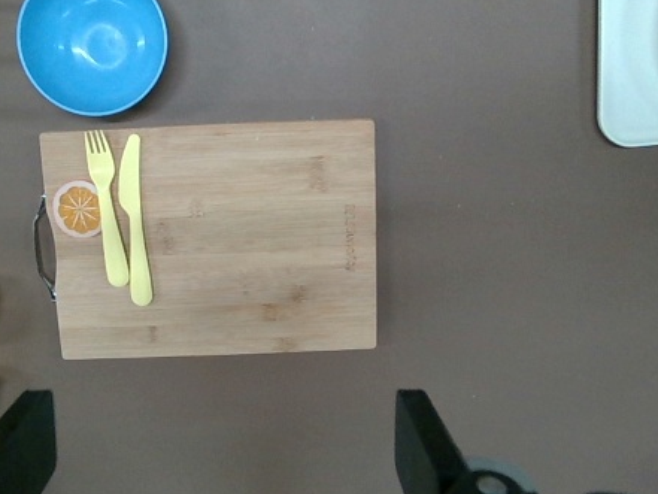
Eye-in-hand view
1. Is the orange at (73, 200) more than 8 centimeters in width? Write 1 for yes and 0 for no.
0
